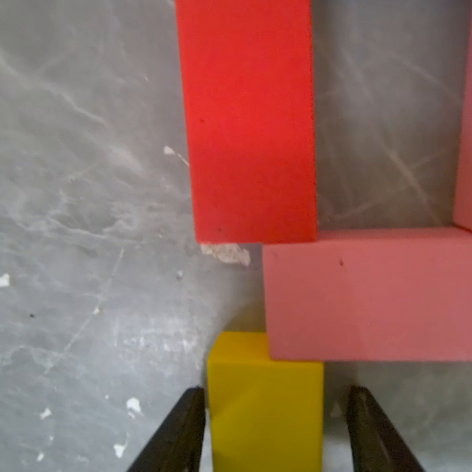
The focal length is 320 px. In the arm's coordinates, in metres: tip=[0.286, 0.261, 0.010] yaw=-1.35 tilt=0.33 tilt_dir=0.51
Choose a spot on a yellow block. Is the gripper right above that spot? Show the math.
Yellow block: at (265, 419)
Where the gripper would land: (271, 406)
Offset right in the image ~ 0.000 m
Offset up in the image ~ 0.003 m
Image right, in the arm's axes = (cos(yaw), sin(yaw)) = (cos(-1.35), sin(-1.35)) = (0.219, -0.976)
Image up, in the arm's axes = (-sin(yaw), cos(yaw)) = (0.976, 0.219)
Move = offset right * image right + offset up * image up = 0.000 * (0.219, -0.976) + 0.003 * (0.976, 0.219) = (0.003, 0.001) m
Target = tip + move = (0.286, 0.261) + (0.003, 0.001) = (0.289, 0.262) m
Distance to move = sqrt(0.003**2 + 0.001**2) = 0.003 m
Lined up (within 0.02 m)? 0.003 < 0.02, so yes
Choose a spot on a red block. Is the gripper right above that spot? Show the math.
Red block: at (248, 92)
Where the gripper would land: (271, 406)
Offset right in the image ~ -0.004 m
Offset up in the image ~ 0.081 m
Image right, in the arm's axes = (cos(yaw), sin(yaw)) = (cos(-1.35), sin(-1.35)) = (0.219, -0.976)
Image up, in the arm's axes = (-sin(yaw), cos(yaw)) = (0.976, 0.219)
Move = offset right * image right + offset up * image up = -0.004 * (0.219, -0.976) + 0.081 * (0.976, 0.219) = (0.078, 0.022) m
Target = tip + move = (0.286, 0.261) + (0.078, 0.022) = (0.364, 0.283) m
Distance to move = sqrt(0.078**2 + 0.022**2) = 0.081 m
Lined up (within 0.02 m)? 0.081 >= 0.02, so no
